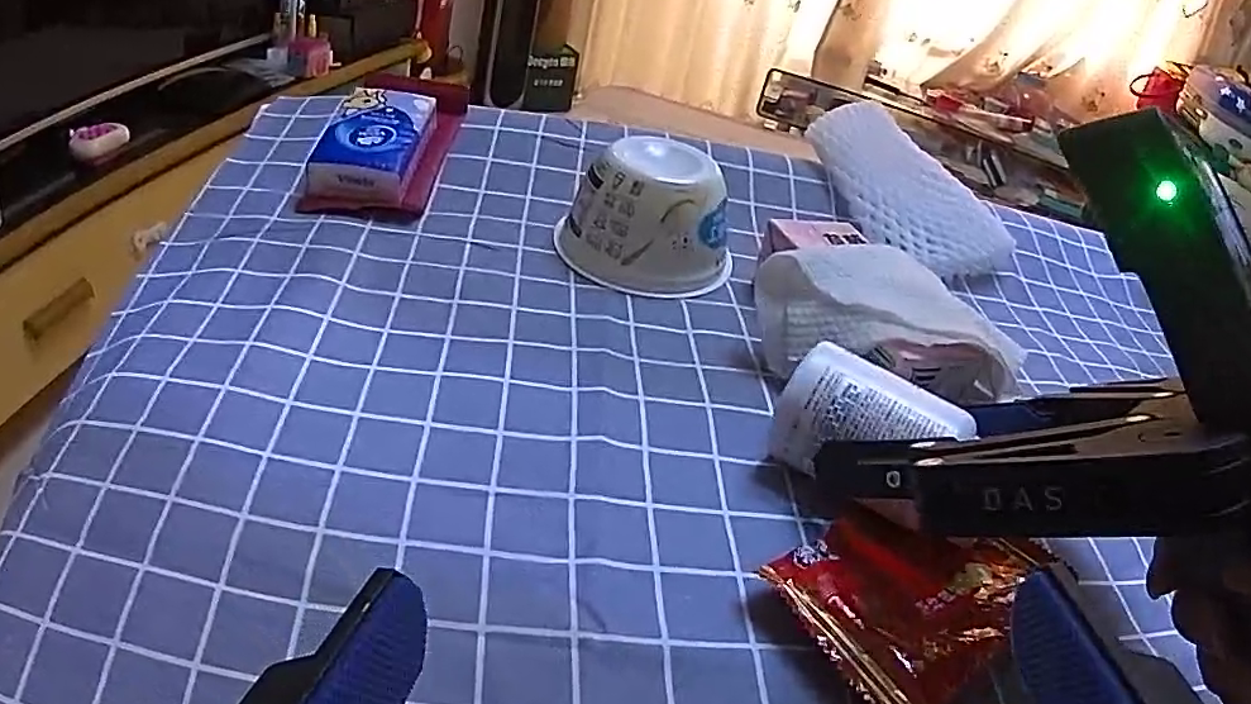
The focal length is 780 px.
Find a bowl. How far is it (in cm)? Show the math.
Position in the image: (649, 220)
Opposite edges: (575, 194), (726, 239)
Apparent size = √((726 - 575)² + (239 - 194)²) = 158 px
Physical size ≈ 7.5 cm
Depth = focal length · physical size / apparent size = 780 · 7.5 / 158 = 37.0 cm
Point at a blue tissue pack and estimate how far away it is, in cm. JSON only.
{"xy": [368, 146], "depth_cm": 36.2}
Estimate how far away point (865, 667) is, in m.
0.209
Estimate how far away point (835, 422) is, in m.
0.264
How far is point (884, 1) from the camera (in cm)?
258.1
